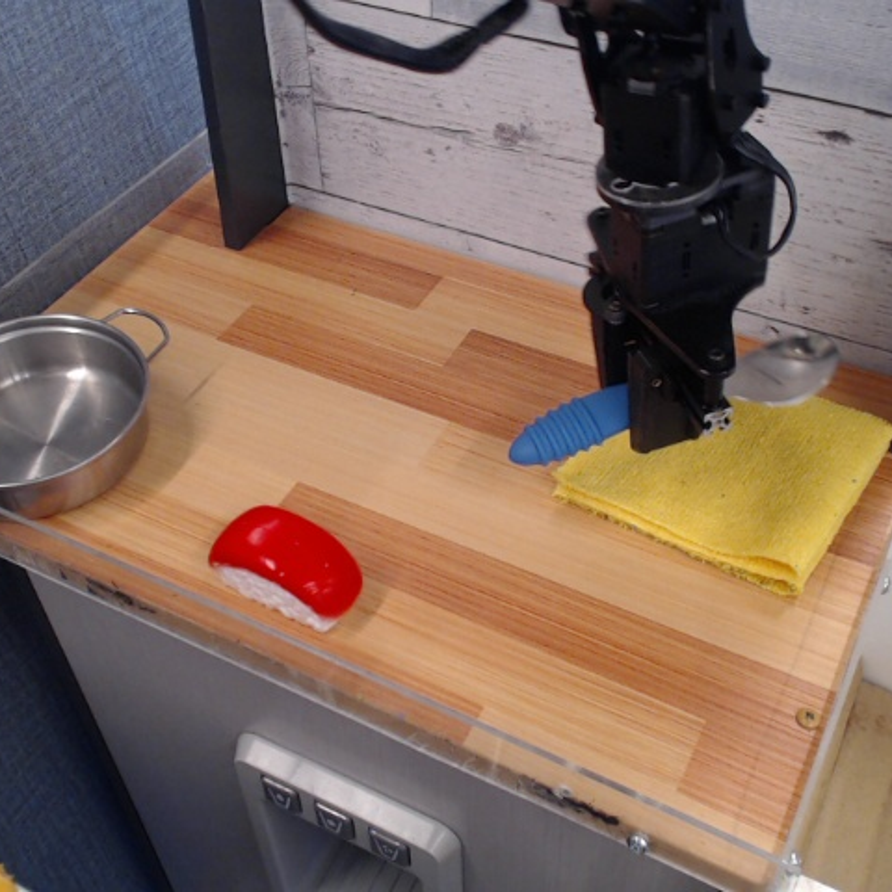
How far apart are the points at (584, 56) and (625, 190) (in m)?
0.042
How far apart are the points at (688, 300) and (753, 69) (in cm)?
7.6
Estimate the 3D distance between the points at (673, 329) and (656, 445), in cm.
5.4
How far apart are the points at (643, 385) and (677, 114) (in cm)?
9.7
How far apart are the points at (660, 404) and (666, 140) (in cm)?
9.3
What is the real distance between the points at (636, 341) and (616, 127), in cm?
10.4
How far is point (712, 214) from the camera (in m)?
0.362
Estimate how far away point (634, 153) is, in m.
0.348
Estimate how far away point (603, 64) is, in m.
0.349
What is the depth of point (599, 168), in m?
0.363
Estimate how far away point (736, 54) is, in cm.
33.0
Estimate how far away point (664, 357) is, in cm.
38.3
